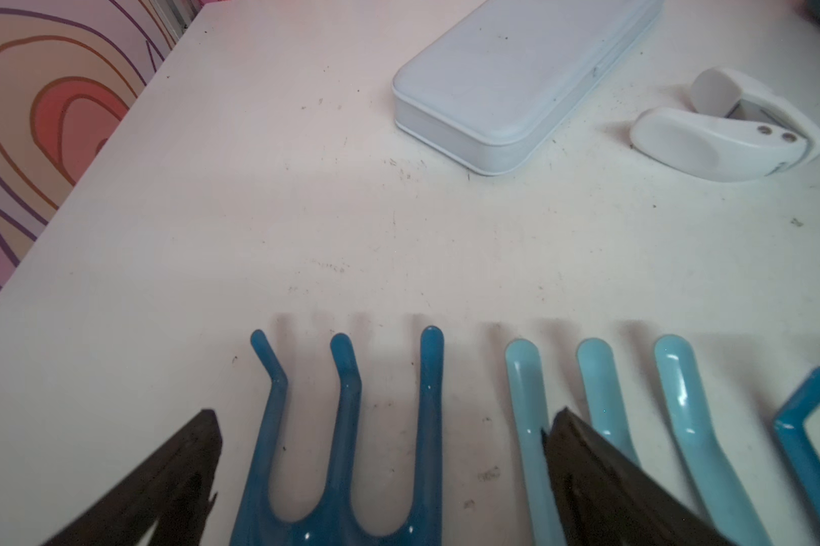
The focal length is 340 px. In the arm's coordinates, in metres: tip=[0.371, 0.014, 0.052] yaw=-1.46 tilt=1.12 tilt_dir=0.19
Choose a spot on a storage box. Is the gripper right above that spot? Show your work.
Storage box: pixel (489, 88)
Spot straight below the gripper: (397, 449)
Error right in the image ≈ 0.058 m
Error up in the image ≈ 0.153 m
Image right, in the arm's axes = (cos(yaw), sin(yaw)) = (cos(-1.46), sin(-1.46)) = (0.111, -0.994)
Image up, in the arm's axes = (-sin(yaw), cos(yaw)) = (0.994, 0.111)
Move = error right × image right + error up × image up = 0.058 × (0.111, -0.994) + 0.153 × (0.994, 0.111) = (0.159, -0.041) m
Target = tip + move = (0.371, 0.014) + (0.159, -0.041) = (0.530, -0.027) m
Length of the move = √(0.159² + (-0.041)²) = 0.164 m
Lined up (within 0.02 m)? 0.164 ≥ 0.02, so no
